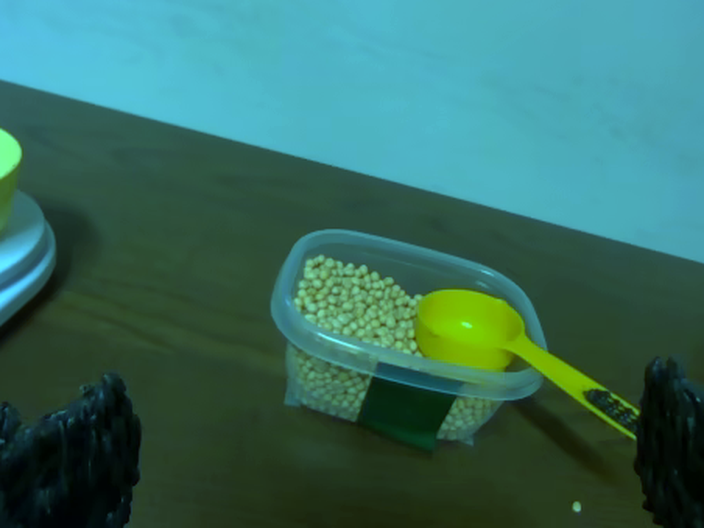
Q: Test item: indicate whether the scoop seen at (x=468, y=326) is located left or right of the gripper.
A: right
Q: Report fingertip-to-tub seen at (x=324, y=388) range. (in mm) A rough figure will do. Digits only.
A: 192
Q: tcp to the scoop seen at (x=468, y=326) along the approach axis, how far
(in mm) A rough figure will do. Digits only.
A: 197
